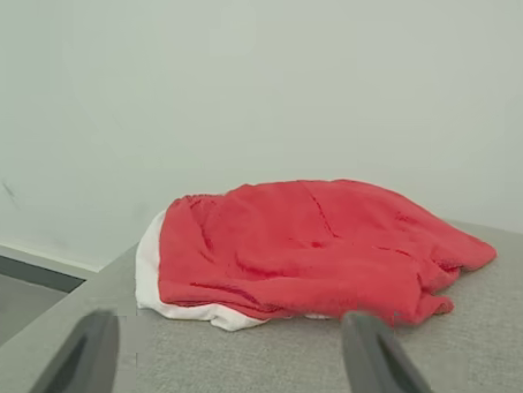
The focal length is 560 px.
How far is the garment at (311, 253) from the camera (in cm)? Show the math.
Actual size ≈ 27.6 cm
Edge pixels: (136, 260), (491, 247)
Size in pixels = sqrt((491 - 136)^2 + (260 - 247)^2) = 355 px
Distance = focal length * actual size / size in pixels = 560 * 27.6 / 355 = 43.5 cm
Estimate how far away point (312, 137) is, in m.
0.743
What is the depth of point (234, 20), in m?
0.721
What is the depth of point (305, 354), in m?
0.336
